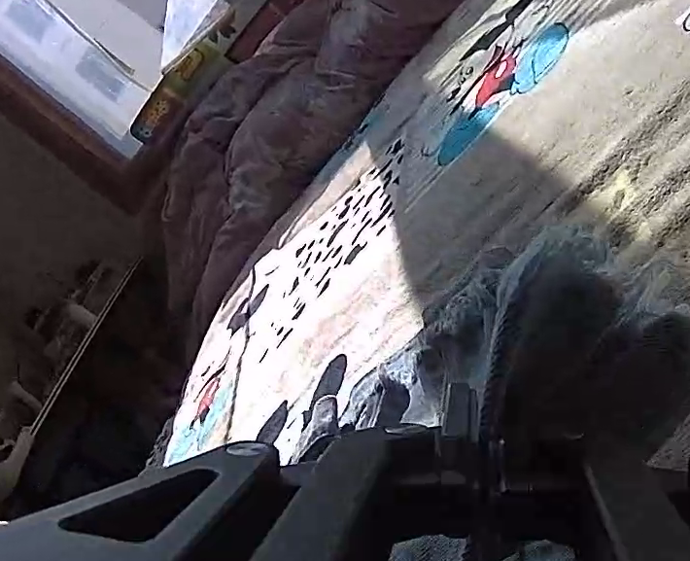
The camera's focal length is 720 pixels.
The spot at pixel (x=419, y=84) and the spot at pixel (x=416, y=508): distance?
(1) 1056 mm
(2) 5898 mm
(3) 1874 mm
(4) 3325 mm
(1)
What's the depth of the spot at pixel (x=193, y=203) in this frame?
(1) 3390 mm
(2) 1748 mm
(2)
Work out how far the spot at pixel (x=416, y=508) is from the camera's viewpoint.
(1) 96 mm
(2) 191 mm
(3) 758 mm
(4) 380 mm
(1)
